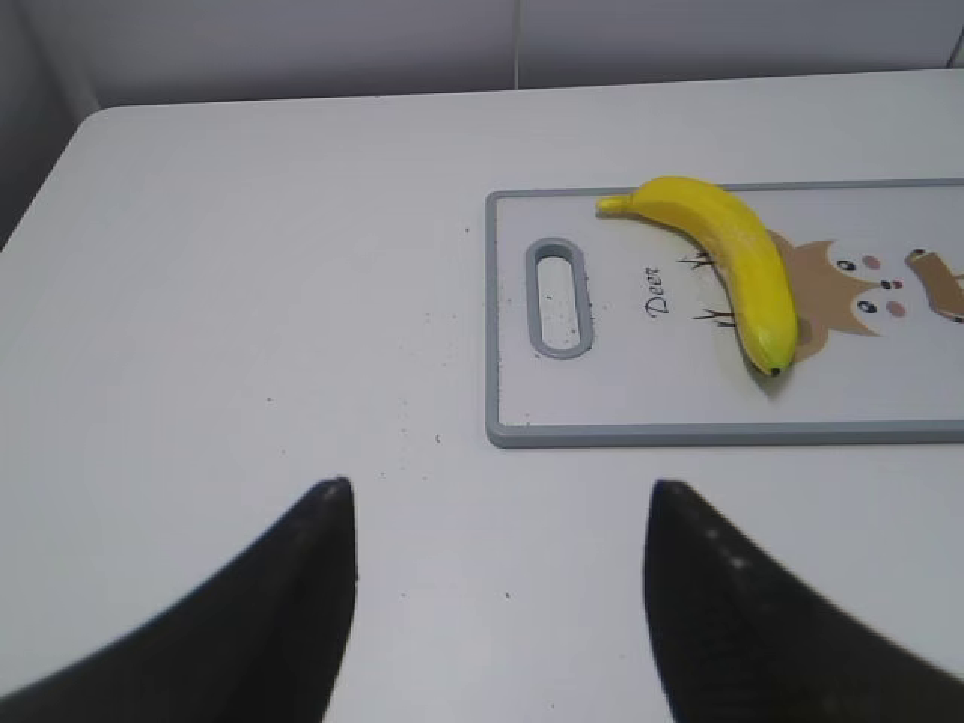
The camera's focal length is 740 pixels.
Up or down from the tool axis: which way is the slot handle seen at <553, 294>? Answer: down
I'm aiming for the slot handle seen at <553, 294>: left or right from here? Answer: right
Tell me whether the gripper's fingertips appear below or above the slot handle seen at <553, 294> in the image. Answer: below
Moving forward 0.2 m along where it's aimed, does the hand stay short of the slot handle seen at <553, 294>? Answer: yes
